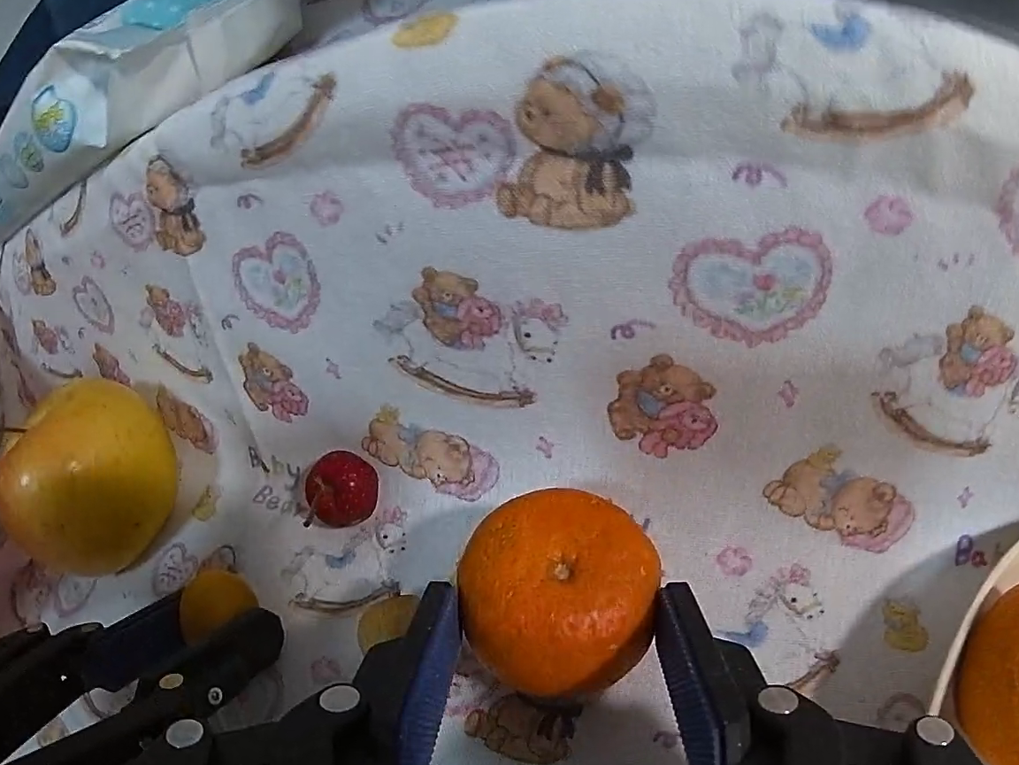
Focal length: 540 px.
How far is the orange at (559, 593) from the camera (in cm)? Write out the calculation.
True size ~ 4.9 cm
Opposite edges: (559, 489), (559, 698)
Size in the image = 698 - 489 = 209 px
Distance = focal length * true size / size in the image = 540 * 4.9 / 209 = 12.7 cm
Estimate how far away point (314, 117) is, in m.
0.101
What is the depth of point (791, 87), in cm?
7.6
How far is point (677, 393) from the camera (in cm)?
13.8
